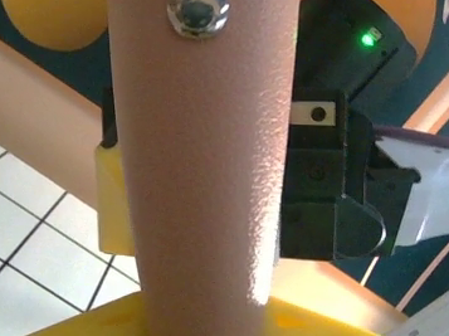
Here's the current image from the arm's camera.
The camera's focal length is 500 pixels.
How far do the arm's fingertips sit from the card holder near (201, 147)?
=> 1.9in.
